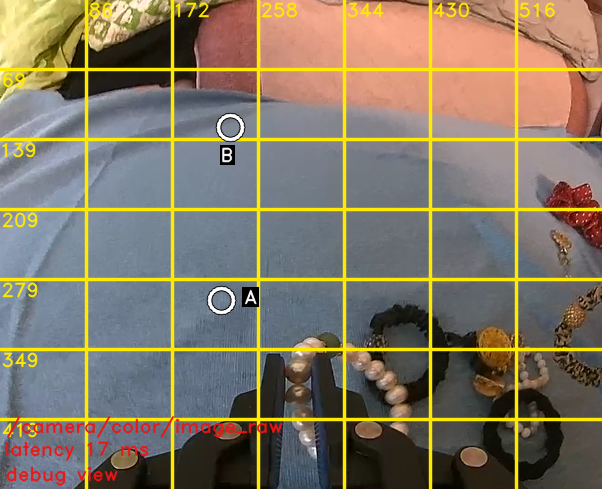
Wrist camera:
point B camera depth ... 379mm
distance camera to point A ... 197mm
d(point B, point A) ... 252mm
